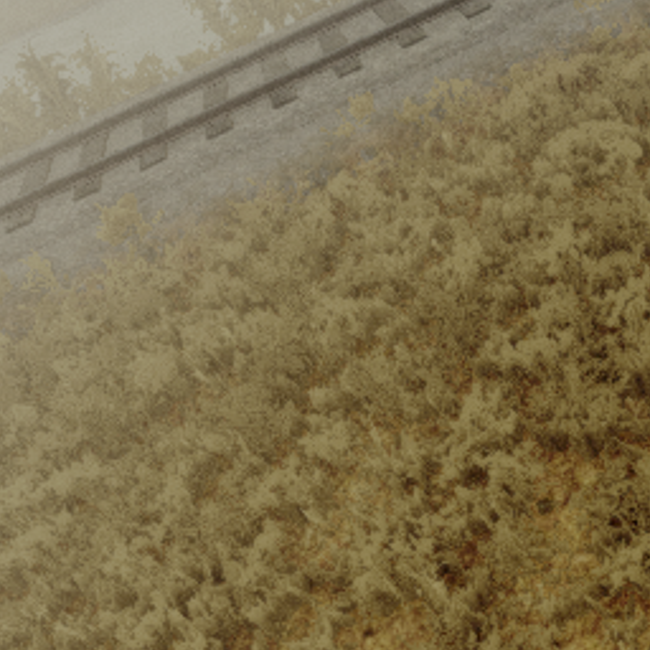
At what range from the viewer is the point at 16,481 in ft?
25.3

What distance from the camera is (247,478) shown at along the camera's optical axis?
21.7ft

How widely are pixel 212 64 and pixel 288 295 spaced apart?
7.35 metres

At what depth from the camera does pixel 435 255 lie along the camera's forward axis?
8.42 meters

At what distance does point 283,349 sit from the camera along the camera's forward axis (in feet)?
26.0

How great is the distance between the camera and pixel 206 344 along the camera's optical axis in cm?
836

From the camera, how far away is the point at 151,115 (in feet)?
42.1

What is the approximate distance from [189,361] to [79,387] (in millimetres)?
1015

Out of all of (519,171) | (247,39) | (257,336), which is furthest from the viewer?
(247,39)

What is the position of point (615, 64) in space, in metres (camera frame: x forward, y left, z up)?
(8.61, -3.30, 2.97)

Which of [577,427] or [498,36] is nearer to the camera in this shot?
[577,427]

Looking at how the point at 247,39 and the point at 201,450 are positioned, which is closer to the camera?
the point at 201,450

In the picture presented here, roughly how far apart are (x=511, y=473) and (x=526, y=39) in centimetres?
649

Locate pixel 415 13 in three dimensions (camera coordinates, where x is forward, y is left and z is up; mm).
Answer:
(11064, -1276, 4444)

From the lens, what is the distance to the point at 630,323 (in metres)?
6.23

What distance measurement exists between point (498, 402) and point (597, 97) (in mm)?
4177

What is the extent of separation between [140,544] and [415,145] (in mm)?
5479

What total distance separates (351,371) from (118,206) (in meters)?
4.74

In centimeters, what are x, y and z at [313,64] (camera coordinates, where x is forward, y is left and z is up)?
(1131, 15, 372)

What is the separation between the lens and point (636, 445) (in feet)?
18.9

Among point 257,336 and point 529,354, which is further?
point 257,336

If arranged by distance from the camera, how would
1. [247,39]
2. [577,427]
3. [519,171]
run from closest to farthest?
[577,427], [519,171], [247,39]

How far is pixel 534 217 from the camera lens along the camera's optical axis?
7634 millimetres
